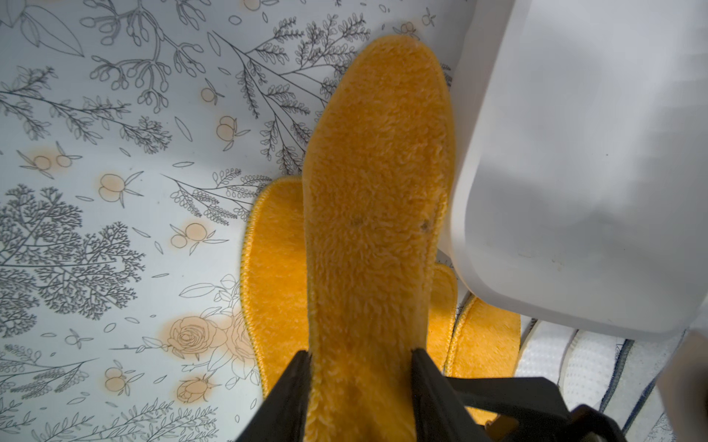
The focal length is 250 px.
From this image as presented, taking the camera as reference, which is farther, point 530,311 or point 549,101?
point 549,101

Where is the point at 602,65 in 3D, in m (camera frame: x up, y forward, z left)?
(0.118, 0.202, -0.200)

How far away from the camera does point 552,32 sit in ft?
0.608

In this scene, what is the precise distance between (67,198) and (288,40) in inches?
5.83

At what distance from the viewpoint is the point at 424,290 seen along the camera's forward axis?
9.8 centimetres

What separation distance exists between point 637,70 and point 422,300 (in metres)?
0.286

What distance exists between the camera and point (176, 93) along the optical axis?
5.47 inches

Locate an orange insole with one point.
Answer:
(379,183)

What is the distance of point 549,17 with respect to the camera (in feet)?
0.598

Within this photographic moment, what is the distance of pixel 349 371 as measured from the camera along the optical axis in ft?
0.292

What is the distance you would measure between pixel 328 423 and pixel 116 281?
0.152 meters

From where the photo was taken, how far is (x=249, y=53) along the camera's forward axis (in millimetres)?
144

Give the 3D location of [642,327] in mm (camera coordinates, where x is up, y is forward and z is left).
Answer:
(-72, 176, -203)

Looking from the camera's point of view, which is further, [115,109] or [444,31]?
[444,31]

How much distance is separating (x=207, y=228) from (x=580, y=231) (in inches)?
12.31

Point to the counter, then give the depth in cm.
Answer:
(114, 190), 14.0 cm

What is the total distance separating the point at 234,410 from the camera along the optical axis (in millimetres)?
184

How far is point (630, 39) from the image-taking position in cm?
20.4
